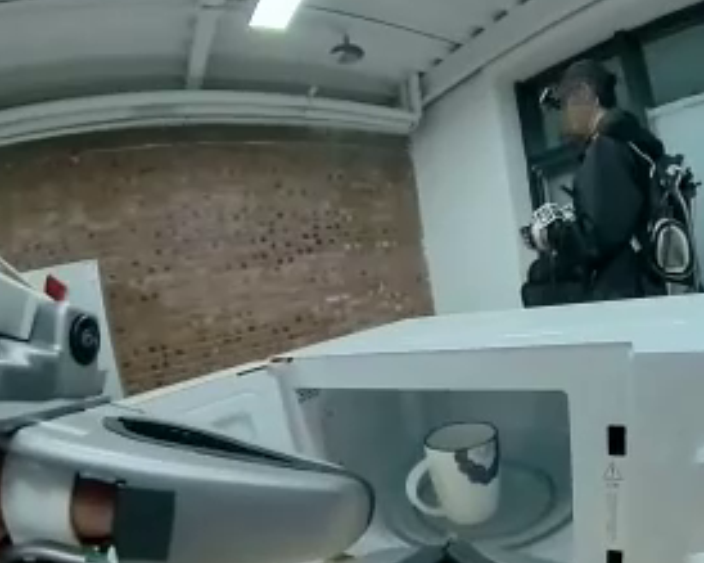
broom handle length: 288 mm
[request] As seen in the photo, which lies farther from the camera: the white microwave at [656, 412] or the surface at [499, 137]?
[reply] The surface at [499, 137]
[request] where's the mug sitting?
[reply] inside the microwave, on the turntable
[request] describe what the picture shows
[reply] A silver gripper is beside an open white microwave with a mug inside, while a person in dark clothes with a backpack stands behind it near a brick wall.
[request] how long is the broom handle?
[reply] 288 mm
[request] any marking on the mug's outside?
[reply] a dark patch near the rim
